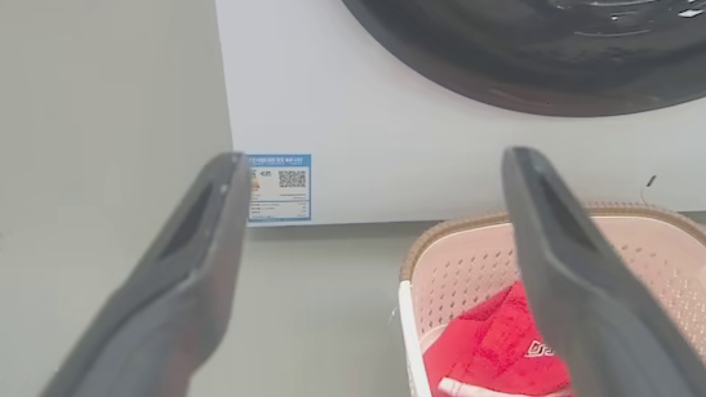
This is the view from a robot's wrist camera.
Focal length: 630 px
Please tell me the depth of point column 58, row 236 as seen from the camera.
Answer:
72.0 centimetres
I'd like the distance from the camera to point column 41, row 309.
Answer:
66.2 centimetres
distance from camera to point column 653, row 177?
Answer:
67.1 centimetres
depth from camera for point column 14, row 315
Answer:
65.7 centimetres
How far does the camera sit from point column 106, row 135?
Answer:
82.0 centimetres
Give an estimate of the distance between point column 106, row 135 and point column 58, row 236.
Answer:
15.7 centimetres
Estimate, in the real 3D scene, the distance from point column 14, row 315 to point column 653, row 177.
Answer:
67.3 centimetres
